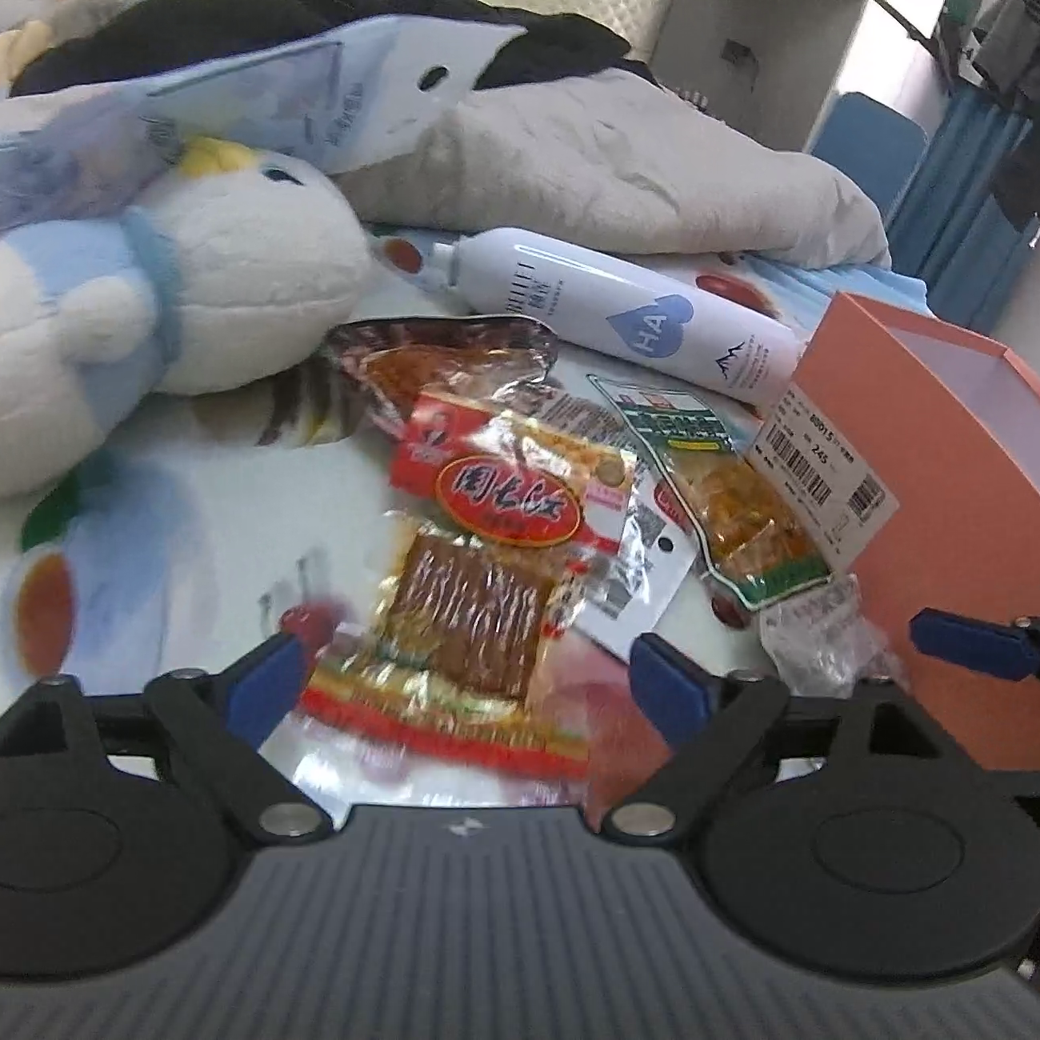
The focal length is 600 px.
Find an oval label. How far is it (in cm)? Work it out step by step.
Location: (510, 497)
Edges: (435, 482), (581, 524)
Apparent size = √((581 - 435)² + (524 - 482)²) = 152 px
True size ≈ 5.9 cm
Distance = focal length · true size / apparent size = 600 · 5.9 / 152 = 23.3 cm
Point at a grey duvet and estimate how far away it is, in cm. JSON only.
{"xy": [630, 161], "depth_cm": 48.2}
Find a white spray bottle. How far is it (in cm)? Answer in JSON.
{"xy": [630, 313], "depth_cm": 32.3}
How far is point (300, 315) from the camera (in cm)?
22.5
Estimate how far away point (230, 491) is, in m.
0.227
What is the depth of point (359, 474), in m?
0.249
